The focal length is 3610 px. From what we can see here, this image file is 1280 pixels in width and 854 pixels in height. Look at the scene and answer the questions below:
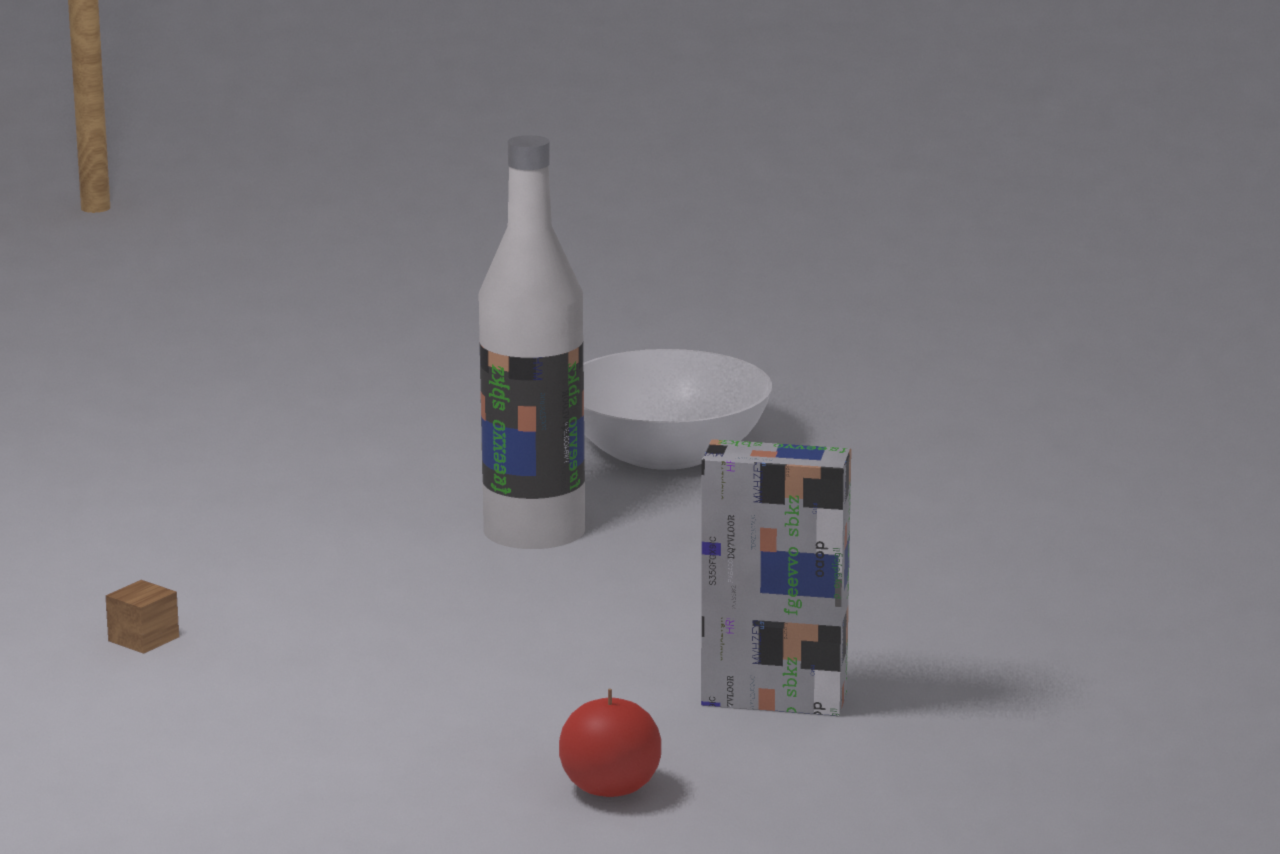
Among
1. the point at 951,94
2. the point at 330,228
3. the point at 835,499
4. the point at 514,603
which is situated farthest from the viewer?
the point at 951,94

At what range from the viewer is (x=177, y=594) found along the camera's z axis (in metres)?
2.585

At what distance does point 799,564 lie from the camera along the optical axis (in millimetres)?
2358

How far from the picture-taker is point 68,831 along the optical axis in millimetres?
2243

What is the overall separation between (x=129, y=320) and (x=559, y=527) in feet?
2.091

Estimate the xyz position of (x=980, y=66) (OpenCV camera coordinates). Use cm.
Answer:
(36.8, -39.0, 390.6)

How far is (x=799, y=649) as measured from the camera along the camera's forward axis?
237.9 centimetres

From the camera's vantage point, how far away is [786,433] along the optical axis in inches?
113.33

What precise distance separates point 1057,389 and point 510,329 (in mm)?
573

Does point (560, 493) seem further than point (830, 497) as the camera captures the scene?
Yes

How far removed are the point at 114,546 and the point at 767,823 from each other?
0.647m

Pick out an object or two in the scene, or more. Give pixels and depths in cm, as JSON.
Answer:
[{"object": "box", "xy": [775, 576], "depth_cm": 236.4}, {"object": "bowl", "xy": [670, 395], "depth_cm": 289.2}]

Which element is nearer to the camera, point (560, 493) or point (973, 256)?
point (560, 493)

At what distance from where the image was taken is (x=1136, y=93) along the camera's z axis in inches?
149.74

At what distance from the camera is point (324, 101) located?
3.787 metres

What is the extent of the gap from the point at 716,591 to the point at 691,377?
538 mm

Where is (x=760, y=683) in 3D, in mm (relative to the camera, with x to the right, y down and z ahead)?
(80, 170, 2393)

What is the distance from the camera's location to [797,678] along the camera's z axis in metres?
2.387
